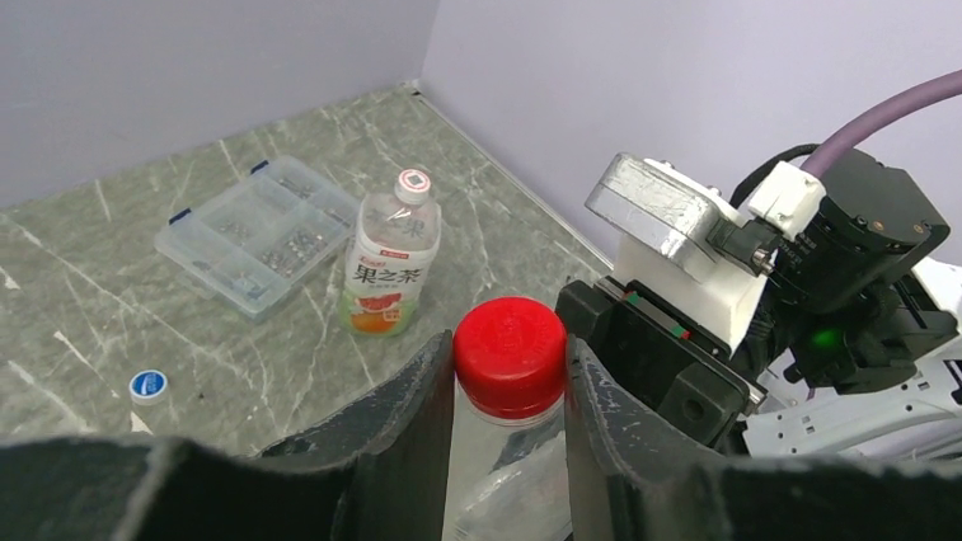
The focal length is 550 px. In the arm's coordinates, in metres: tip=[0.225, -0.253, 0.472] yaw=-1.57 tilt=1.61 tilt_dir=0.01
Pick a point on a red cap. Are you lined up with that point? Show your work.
Red cap: pixel (510, 332)
Going straight down, the gripper lands at: (515, 348)
Offset right in the picture ≈ -0.003 m
Offset up in the picture ≈ 0.001 m
Picture right, in the arm's axes = (cos(yaw), sin(yaw)) = (cos(-1.57), sin(-1.57)) = (0.001, -1.000)
Picture up, in the arm's axes = (-sin(yaw), cos(yaw)) = (1.000, 0.001)
Move = offset right * picture right + offset up * picture up = -0.003 * (0.001, -1.000) + 0.001 * (1.000, 0.001) = (0.001, 0.003) m
New position = tip + move = (0.225, -0.253) + (0.001, 0.003) = (0.226, -0.250) m
Distance to move = sqrt(0.001^2 + 0.003^2) = 0.003 m
Lined up (within 0.02 m)? 0.003 < 0.02, so yes
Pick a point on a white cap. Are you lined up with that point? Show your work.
White cap: pixel (413, 182)
Going straight down, the gripper lands at: (515, 348)
Offset right in the picture ≈ -0.029 m
Offset up in the picture ≈ 0.318 m
Picture right, in the arm's axes = (cos(yaw), sin(yaw)) = (cos(-1.57), sin(-1.57)) = (0.001, -1.000)
Picture up, in the arm's axes = (-sin(yaw), cos(yaw)) = (1.000, 0.001)
Move = offset right * picture right + offset up * picture up = -0.029 * (0.001, -1.000) + 0.318 * (1.000, 0.001) = (0.318, 0.029) m
New position = tip + move = (0.225, -0.253) + (0.318, 0.029) = (0.543, -0.224) m
Distance to move = sqrt(0.318^2 + 0.029^2) = 0.319 m
Lined up (within 0.02 m)? 0.319 >= 0.02, so no
